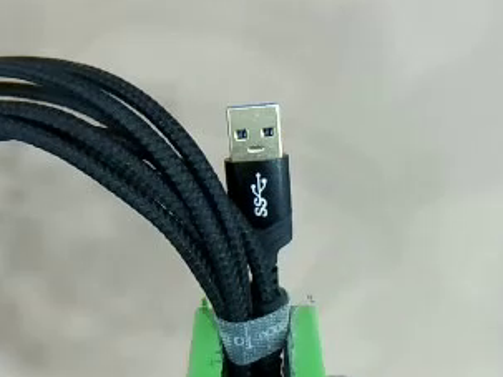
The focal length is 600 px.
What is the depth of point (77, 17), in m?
0.177
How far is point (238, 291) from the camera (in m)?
0.129
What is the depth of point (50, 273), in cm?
20.5
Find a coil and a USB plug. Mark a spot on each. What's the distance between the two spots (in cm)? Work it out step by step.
Coil: pixel (58, 138), depth ≈ 12.3 cm
USB plug: pixel (259, 161), depth ≈ 13.0 cm
Gap across the image ≈ 4.3 cm
Depth gap = 13.0 - 12.3 = 0.7 cm
Total distance = √(gap across the image² + depth gap²) = √(4.3² + 0.7²) = 4.4 cm
